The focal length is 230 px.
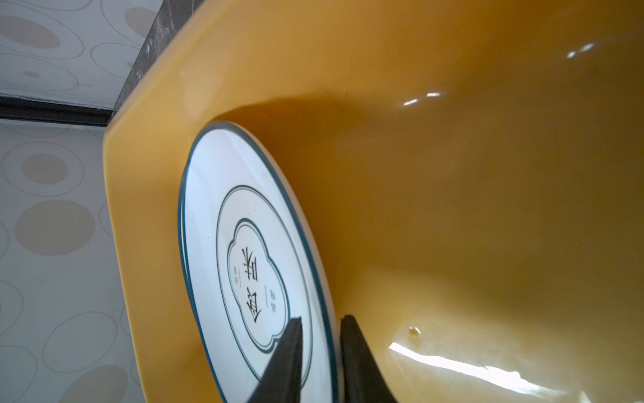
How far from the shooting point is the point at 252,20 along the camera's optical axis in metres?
0.061

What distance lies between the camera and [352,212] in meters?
0.123

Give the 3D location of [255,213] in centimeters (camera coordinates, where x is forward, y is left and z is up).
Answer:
(13.7, 4.1, -0.8)

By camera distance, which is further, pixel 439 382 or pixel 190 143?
pixel 190 143

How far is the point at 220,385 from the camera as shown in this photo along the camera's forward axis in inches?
7.58

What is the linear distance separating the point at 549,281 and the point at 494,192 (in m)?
0.033

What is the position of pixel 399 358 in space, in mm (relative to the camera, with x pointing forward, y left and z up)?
(117, -40, -77)

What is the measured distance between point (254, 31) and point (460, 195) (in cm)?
9.1

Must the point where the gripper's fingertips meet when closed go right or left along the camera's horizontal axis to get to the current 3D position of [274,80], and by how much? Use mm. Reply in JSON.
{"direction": "left", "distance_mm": 19}

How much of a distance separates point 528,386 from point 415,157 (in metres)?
0.092

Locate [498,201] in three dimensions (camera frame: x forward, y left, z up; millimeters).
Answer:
(83, -65, -1)

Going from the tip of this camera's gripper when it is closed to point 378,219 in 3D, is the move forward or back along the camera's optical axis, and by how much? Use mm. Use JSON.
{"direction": "forward", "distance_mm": 20}

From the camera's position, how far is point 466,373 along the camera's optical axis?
3.85 inches

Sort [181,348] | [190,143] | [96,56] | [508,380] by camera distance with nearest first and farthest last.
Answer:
[508,380] → [190,143] → [181,348] → [96,56]

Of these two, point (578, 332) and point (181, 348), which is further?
point (181, 348)

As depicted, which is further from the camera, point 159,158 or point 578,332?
point 159,158

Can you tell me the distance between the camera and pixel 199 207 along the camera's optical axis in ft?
0.605

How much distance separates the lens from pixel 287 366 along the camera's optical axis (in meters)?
0.067

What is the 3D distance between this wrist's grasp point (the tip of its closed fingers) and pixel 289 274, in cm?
3.6

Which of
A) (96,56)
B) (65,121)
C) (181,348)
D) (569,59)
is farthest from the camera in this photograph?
(65,121)

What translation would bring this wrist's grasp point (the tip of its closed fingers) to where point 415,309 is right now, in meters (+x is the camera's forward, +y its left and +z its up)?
(0.014, -0.046, 0.001)

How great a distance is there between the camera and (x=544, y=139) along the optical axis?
0.073m

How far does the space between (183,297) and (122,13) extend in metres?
0.351

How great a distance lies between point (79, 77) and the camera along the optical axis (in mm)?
398

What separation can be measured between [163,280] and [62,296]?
440 millimetres

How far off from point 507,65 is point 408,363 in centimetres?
12.7

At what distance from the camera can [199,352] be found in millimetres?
240
